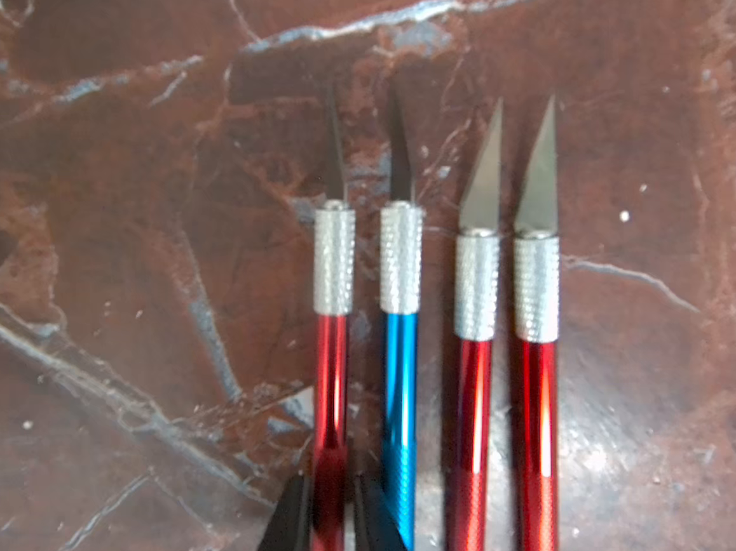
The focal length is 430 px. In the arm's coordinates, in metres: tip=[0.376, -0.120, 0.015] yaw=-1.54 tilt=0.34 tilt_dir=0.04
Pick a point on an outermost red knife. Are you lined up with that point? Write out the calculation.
Outermost red knife: at (332, 378)
Going straight down, the gripper lands at: (331, 496)
Gap right in the picture ≈ 0.000 m
Gap up in the picture ≈ 0.026 m
Picture right, in the arm's axes = (cos(yaw), sin(yaw)) = (cos(-1.54), sin(-1.54)) = (0.031, -1.000)
Picture up, in the arm's axes = (-sin(yaw), cos(yaw)) = (1.000, 0.031)
Move = gap right × picture right + gap up × picture up = 0.000 × (0.031, -1.000) + 0.026 × (1.000, 0.031) = (0.026, 0.001) m
Goal = tip + move = (0.376, -0.120) + (0.026, 0.001) = (0.402, -0.119) m
Distance to move = √(0.026² + 0.001²) = 0.026 m
Lined up (within 0.02 m)? 0.026 ≥ 0.02, so no
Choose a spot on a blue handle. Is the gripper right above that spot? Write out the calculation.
Blue handle: at (400, 390)
Going straight down, the gripper lands at: (331, 496)
Gap right in the picture ≈ 0.014 m
Gap up in the picture ≈ 0.024 m
Picture right, in the arm's axes = (cos(yaw), sin(yaw)) = (cos(-1.54), sin(-1.54)) = (0.031, -1.000)
Picture up, in the arm's axes = (-sin(yaw), cos(yaw)) = (1.000, 0.031)
Move = gap right × picture right + gap up × picture up = 0.014 × (0.031, -1.000) + 0.024 × (1.000, 0.031) = (0.024, -0.013) m
Goal = tip + move = (0.376, -0.120) + (0.024, -0.013) = (0.400, -0.133) m
Distance to move = √(0.024² + (-0.013)²) = 0.027 m
Lined up (within 0.02 m)? 0.027 ≥ 0.02, so no
